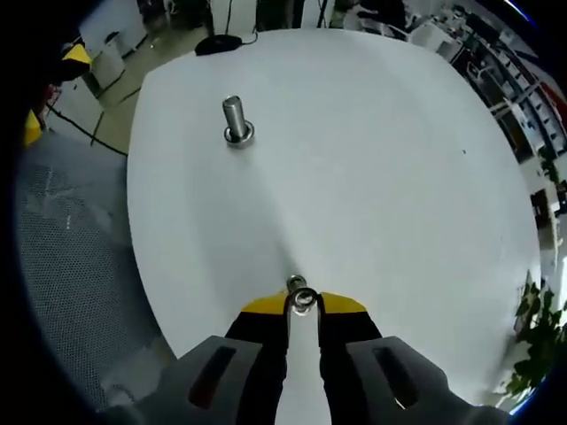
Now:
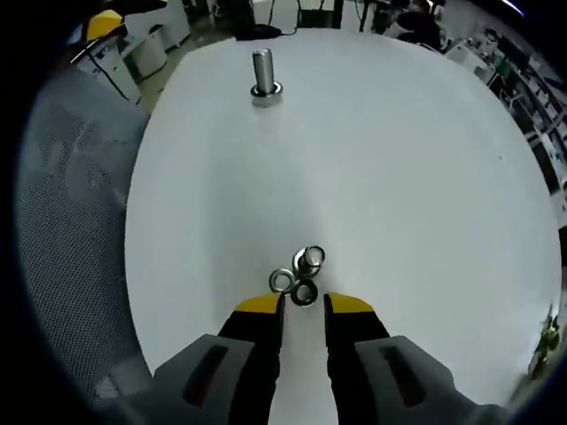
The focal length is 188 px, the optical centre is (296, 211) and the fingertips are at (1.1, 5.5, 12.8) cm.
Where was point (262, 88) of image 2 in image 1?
[235, 133]
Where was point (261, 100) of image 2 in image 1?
[235, 144]
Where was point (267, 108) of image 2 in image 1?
[242, 149]
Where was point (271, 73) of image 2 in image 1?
[242, 119]
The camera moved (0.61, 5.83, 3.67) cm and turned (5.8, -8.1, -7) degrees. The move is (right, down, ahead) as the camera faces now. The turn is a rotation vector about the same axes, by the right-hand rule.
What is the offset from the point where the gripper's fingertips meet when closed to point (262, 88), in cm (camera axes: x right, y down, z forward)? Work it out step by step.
Match in image 1: (235, 133)
Lens distortion: too large to triangulate
Depth by eye: about 16.6 cm
Right of the camera: about -3.7 cm
Down from the camera: about -13.2 cm
Offset = (right, down, depth) - fingertips = (-3.7, -13.2, 16.6) - (1.1, 5.5, 12.8) = (-4.8, -18.7, 3.8) cm
Between the fingers? no
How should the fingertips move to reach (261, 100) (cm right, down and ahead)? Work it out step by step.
Match in image 1: (235, 144)
Lens distortion: too large to triangulate
Depth by eye: about 17.6 cm
Right of the camera: about -3.8 cm
Down from the camera: about -12.2 cm
Offset = (right, down, depth) - fingertips = (-3.8, -12.2, 17.6) - (1.1, 5.5, 12.8) = (-4.9, -17.7, 4.8) cm
Between the fingers? no
